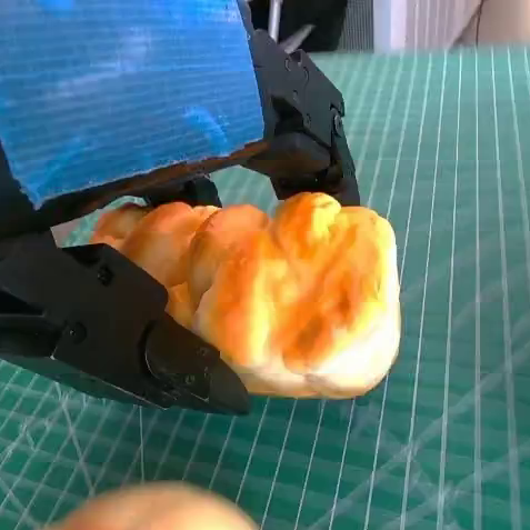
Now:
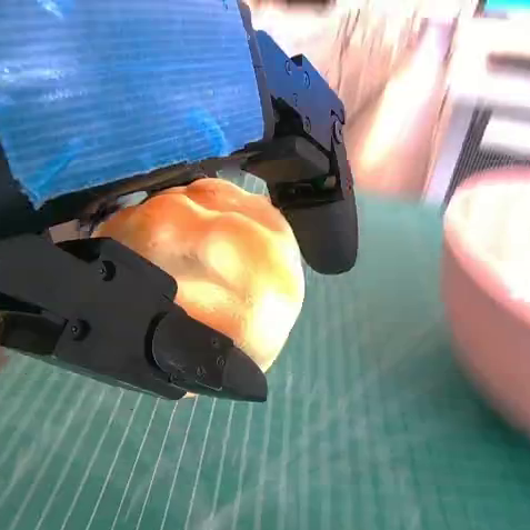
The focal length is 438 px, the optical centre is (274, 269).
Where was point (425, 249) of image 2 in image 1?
out of view
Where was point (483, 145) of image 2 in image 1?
out of view
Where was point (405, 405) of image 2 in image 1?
out of view
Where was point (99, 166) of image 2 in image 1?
on the gripper
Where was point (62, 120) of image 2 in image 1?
on the gripper
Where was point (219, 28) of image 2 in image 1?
moved
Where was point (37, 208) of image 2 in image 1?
on the gripper
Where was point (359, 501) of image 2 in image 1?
out of view
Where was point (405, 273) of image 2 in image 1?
out of view
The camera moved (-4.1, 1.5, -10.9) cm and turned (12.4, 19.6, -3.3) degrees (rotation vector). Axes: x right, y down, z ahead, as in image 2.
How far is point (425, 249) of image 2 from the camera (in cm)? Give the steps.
In image 1: out of view, so can't triangulate
Depth ≈ 37.6 cm
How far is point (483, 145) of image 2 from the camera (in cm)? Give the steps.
In image 1: out of view, so can't triangulate
Depth ≈ 103.6 cm
